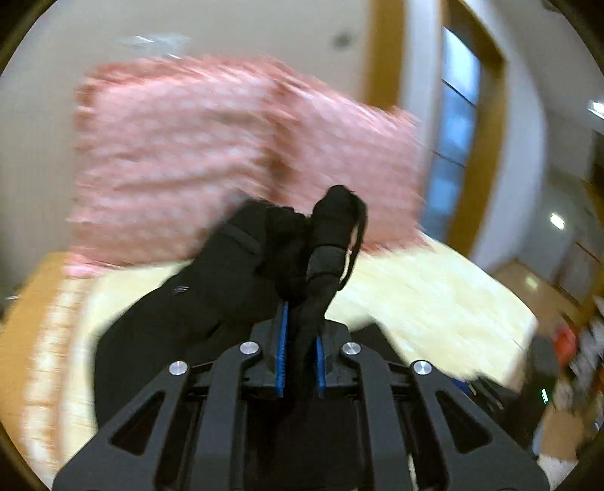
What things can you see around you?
Dark fabric, bed, pale yellow cover, pink pillows, wood-framed glass, lights

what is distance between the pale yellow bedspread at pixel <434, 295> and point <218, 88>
63.5 centimeters

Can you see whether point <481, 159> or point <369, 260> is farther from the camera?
point <481, 159>

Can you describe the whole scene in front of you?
My gripper is holding up a dark piece of fabric, which looks like a garment, over a bed with a pale yellow cover. Pink patterned pillows with ruffled edges stand at the far side of the bed against a pale wall. To the right there is a wood-framed window or glass panel, and beyond it a blurry area with lights and assorted items.

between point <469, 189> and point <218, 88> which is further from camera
point <469, 189>

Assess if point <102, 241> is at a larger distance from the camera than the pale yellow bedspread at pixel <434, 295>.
no

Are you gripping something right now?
Yes, dark fabric.

